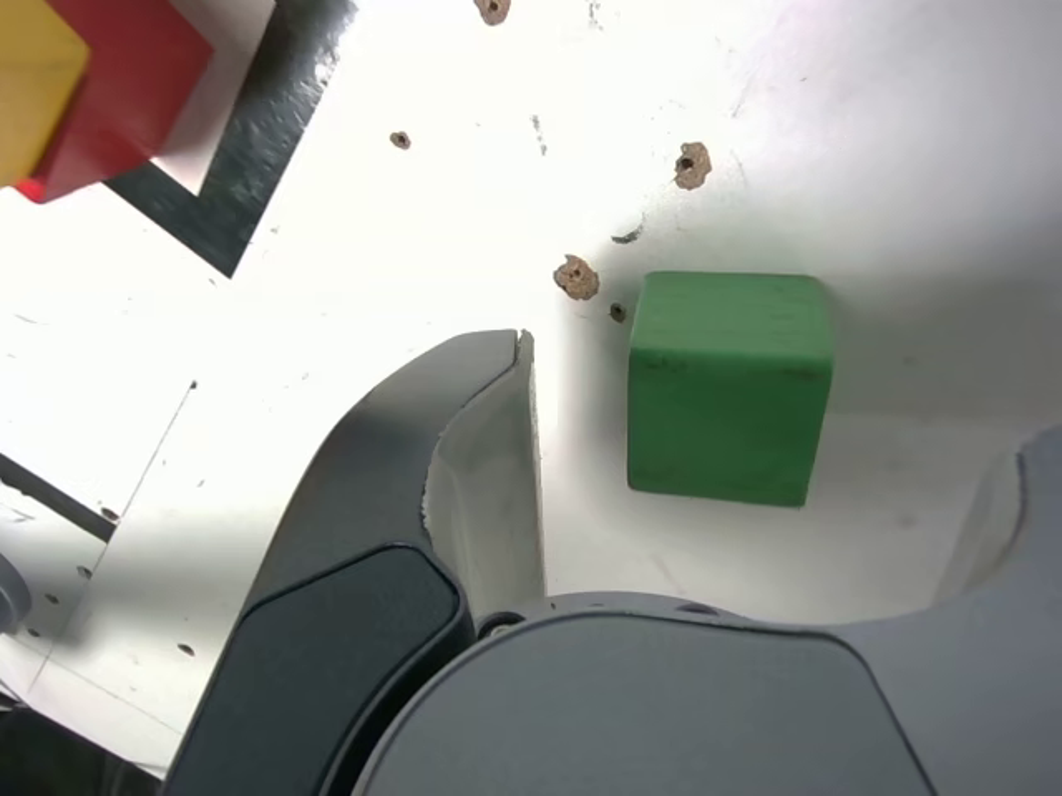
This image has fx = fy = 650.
Q1. Before I do anything, I need to know how wide the green cube is.
A1. 4.0 centimetres

Q2. I'd like the distance from the camera to the green cube.
A2. 13.2 centimetres

